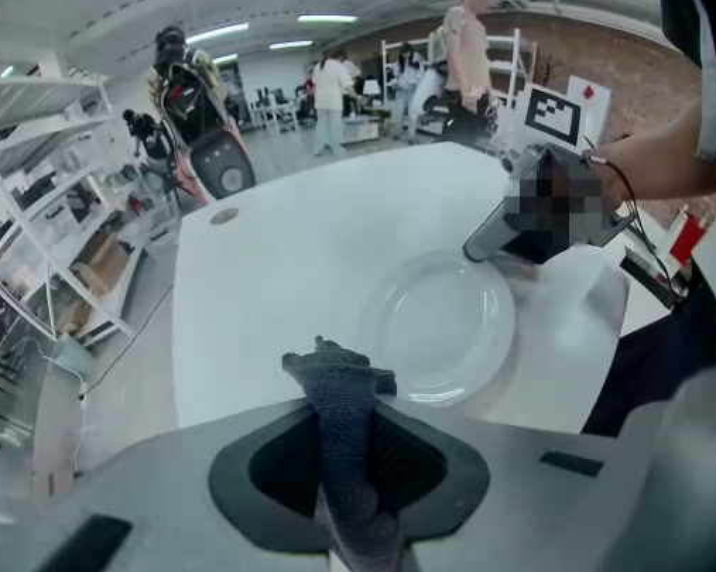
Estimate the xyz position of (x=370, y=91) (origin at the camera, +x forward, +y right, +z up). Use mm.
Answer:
(2506, 251, 2860)

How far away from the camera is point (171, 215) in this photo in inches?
77.32

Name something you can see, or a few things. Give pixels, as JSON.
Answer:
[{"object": "plate", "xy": [441, 328]}, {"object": "dark grey cloth", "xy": [356, 487]}]

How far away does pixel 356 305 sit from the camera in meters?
0.220

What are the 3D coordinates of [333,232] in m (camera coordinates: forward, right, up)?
(0.301, -0.034, 0.078)

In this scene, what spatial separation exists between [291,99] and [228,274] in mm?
6258

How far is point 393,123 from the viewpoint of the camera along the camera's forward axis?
3.298 m

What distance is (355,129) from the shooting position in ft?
11.321

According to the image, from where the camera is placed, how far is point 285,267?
0.837 ft

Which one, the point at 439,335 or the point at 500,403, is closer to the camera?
the point at 500,403

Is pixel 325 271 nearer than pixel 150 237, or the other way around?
pixel 325 271

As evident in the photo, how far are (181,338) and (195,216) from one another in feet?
0.971

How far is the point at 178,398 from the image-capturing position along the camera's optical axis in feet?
0.475

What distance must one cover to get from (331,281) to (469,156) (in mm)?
655

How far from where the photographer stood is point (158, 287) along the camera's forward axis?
1.377 m

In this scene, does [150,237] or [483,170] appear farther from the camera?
[150,237]

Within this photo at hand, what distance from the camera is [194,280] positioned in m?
0.242

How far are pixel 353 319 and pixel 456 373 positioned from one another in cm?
10.7
